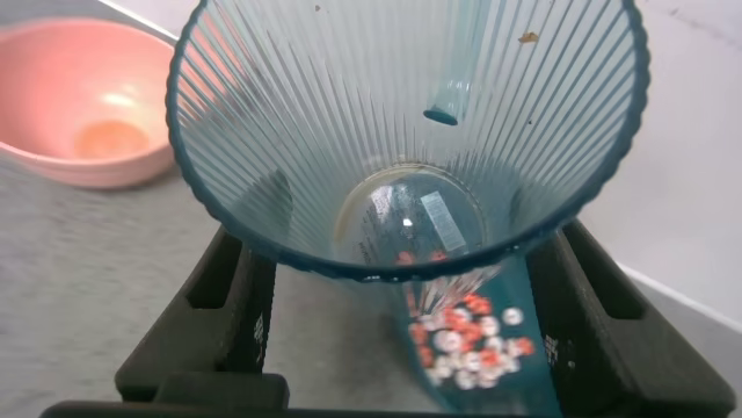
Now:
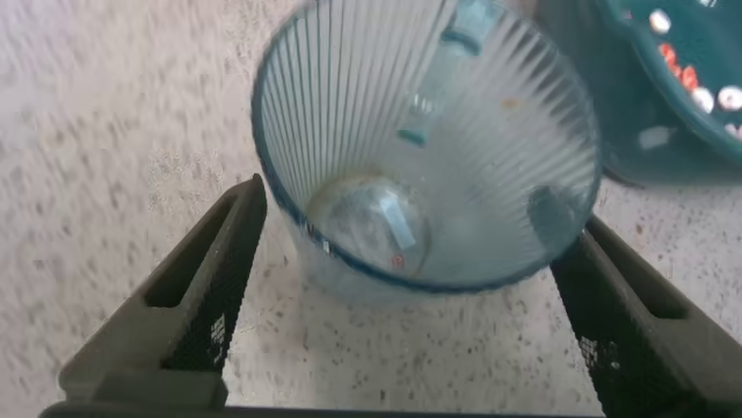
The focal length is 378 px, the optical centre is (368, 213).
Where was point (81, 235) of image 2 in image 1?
out of view
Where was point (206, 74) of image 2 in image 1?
[115, 338]
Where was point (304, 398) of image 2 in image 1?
out of view
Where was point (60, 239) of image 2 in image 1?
out of view
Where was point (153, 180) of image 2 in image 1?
out of view
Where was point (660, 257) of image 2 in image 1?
out of view
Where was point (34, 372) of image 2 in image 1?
out of view
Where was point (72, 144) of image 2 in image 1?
out of view
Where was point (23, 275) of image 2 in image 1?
out of view
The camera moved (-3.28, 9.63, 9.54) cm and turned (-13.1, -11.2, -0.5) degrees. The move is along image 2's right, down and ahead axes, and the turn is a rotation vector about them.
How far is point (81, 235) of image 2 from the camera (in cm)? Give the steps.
Same point in image 1: out of view, so can't triangulate
Depth: about 16.7 cm
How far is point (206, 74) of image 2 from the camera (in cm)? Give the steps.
Same point in image 1: (115, 338)
Lens distortion: small
With the camera's turn undone = (115, 338) rotated by (13.1, 11.2, 0.5) degrees = (218, 238)
Disparity in y = 238 - 74 = 164 px
Pixels from centre = 238 - 213 = 25 px
Depth = (focal length * move down - pixels from centre * move ahead) / disparity = (378 * 9.63 - 25 * 9.54) / 164 = (3640.14 - 238.5) / 164 = 3401.64 / 164 = 20.7 cm
